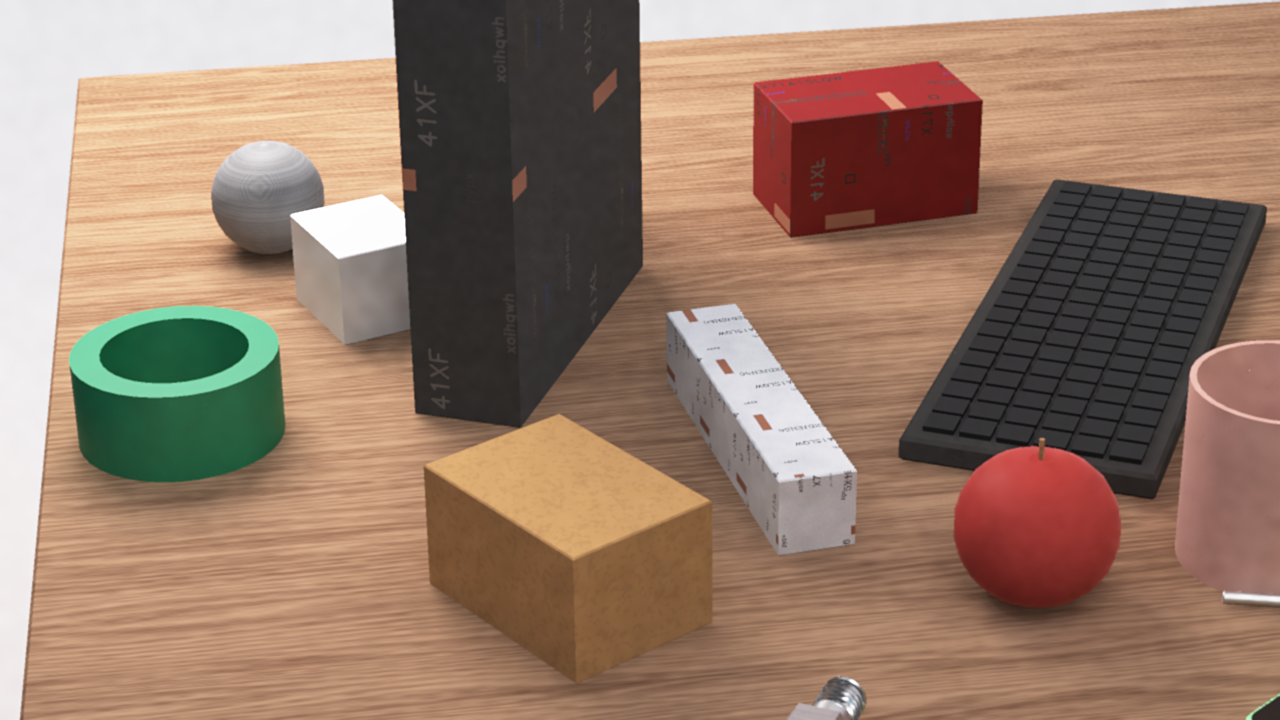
camera to the spot at pixel x=631, y=279 distance pls
Measure in centimeters. Round it. Format: JSON

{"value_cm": 156}

Looking at this photo, is the box at x=569, y=546 or the keyboard at x=1091, y=333 farther from where the picture was taken? Format: JSON

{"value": "keyboard"}

I'm checking: the spot at pixel x=1131, y=370 further than 200 cm from the camera? Format: JSON

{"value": false}

So how far is the box at x=569, y=546 from the keyboard at x=1091, y=333? Measure in centimeters. Round it. Format: JSON

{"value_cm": 41}

Give me the range from the camera to the spot at pixel x=561, y=373. Measure in centimeters. Round it. Format: JSON

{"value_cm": 146}

Q: distance between the spot at pixel x=405, y=446 and the spot at pixel x=910, y=515? Measure in centimeters. Round it. Format: JSON

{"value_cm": 26}

What distance separates the spot at pixel x=405, y=446 from the camera? Measure in centimeters. Round it. Format: JSON

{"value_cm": 139}

So how far away from us is the spot at pixel x=910, y=515 in this picture? Measure in centimeters. Round it. Format: JSON

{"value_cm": 132}

